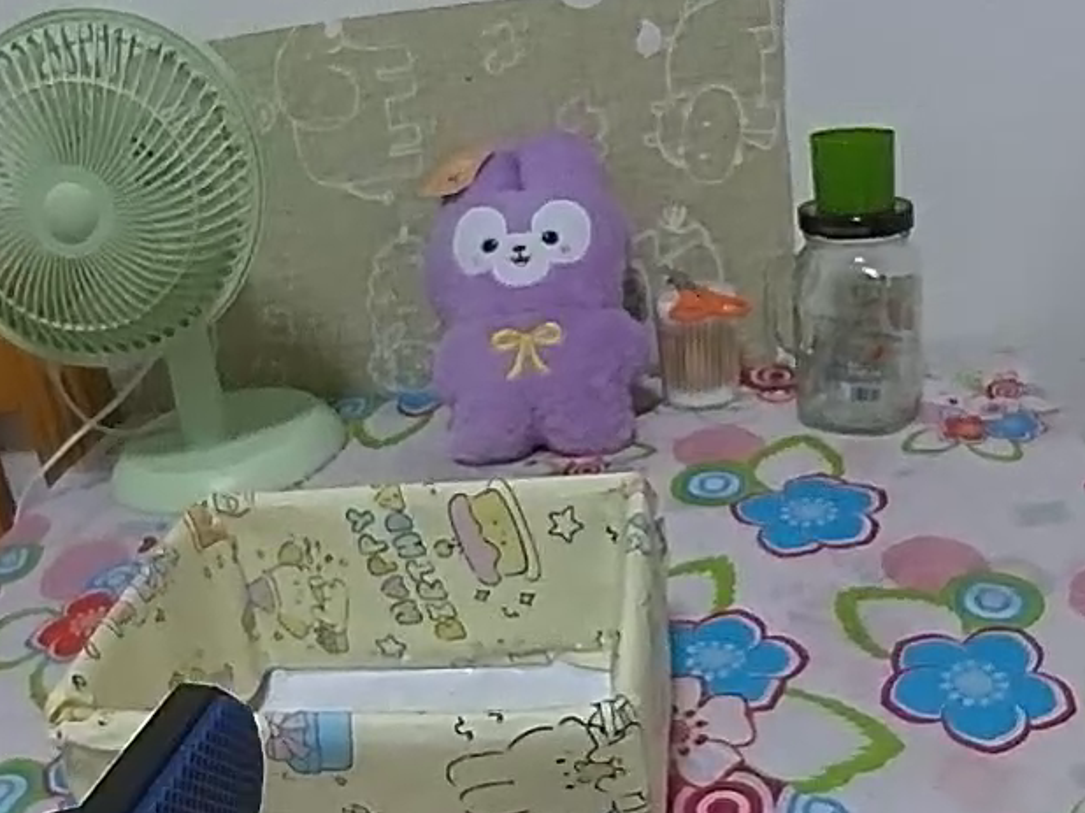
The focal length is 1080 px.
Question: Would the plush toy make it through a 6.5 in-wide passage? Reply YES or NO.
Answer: YES

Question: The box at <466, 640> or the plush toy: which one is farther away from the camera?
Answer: plush toy

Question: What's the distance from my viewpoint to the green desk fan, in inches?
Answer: 20.4

